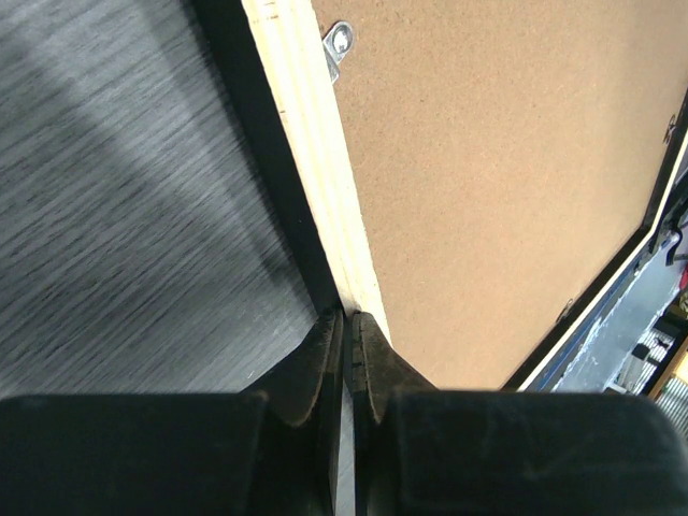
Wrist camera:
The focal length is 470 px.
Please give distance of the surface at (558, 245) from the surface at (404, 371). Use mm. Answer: 241
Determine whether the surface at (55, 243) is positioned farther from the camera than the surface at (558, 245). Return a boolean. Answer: false
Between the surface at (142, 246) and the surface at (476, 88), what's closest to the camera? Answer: surface at (142, 246)
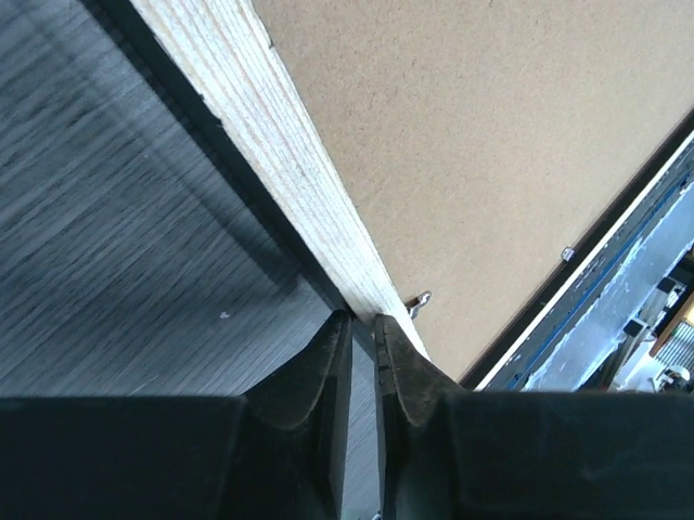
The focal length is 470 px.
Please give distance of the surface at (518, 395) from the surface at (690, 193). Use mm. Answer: 673
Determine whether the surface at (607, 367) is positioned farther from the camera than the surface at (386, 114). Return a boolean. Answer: true
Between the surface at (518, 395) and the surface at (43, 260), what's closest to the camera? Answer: surface at (518, 395)
